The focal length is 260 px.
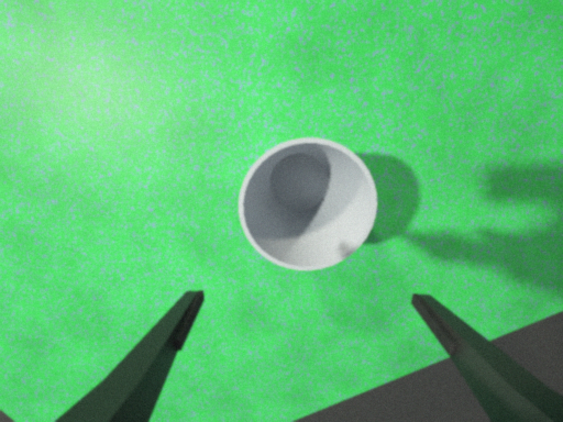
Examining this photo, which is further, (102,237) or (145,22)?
(102,237)

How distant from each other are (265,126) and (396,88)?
0.12 metres

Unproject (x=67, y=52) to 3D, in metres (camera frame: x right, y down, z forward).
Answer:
(-0.185, -0.137, 0.225)

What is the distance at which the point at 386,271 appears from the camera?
28.9 centimetres

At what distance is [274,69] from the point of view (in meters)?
0.23

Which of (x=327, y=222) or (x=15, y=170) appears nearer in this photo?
(x=327, y=222)

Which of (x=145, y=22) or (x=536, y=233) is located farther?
(x=536, y=233)

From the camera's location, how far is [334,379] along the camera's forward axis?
1.099 ft

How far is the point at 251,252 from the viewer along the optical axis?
0.28 meters

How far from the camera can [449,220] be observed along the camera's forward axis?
271mm

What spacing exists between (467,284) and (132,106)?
0.39 m

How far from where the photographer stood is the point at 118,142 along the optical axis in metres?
0.25

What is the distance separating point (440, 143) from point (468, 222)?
91mm

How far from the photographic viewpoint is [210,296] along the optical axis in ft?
0.98

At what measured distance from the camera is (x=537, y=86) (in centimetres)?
23.3

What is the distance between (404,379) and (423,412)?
0.24 metres

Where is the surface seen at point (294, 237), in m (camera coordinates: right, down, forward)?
(0.010, 0.022, 0.216)

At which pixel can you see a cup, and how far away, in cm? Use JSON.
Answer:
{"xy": [307, 203], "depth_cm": 26.1}
